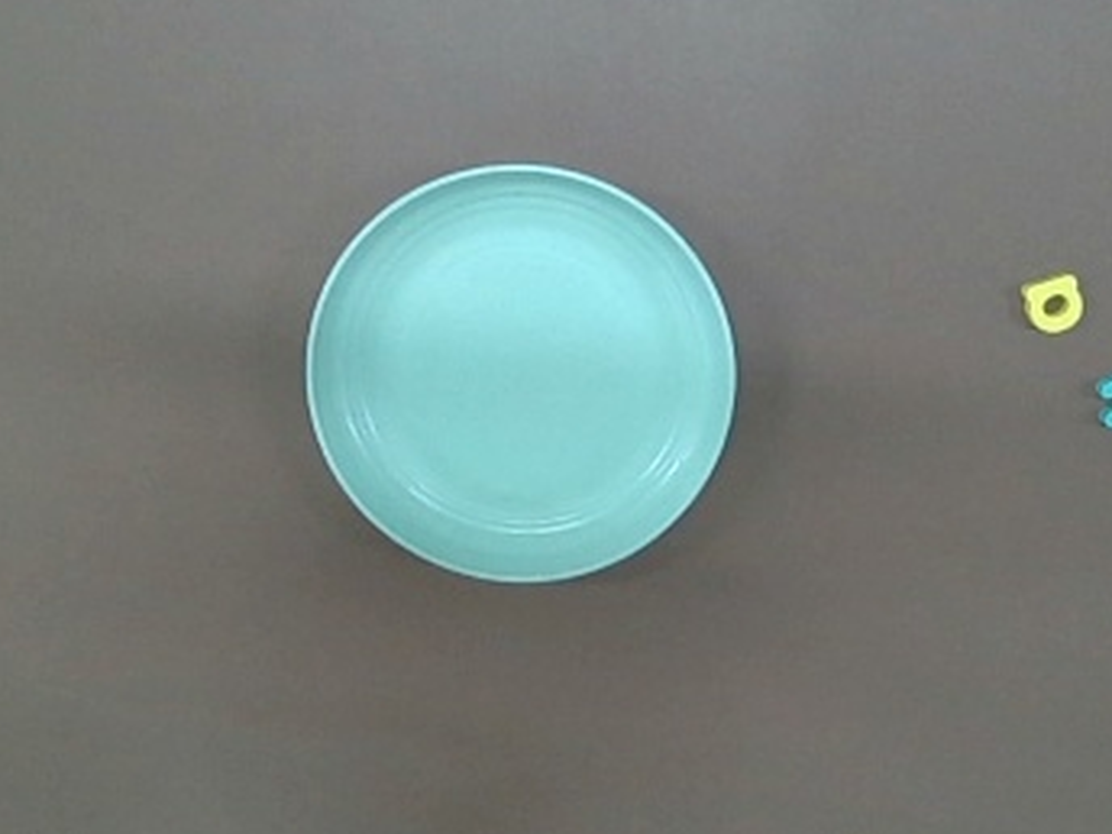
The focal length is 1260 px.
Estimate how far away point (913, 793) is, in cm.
65.2
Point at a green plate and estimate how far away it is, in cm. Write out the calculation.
Position in the image: (518, 341)
Opposite edges: (308, 373), (735, 373)
Apparent span = 735 - 308 = 427 px
Actual span ~ 19.8 cm
Distance = focal length * actual span / apparent span = 1260 * 19.8 / 427 = 58.4 cm
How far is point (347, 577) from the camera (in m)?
0.634
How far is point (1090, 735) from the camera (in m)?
0.641
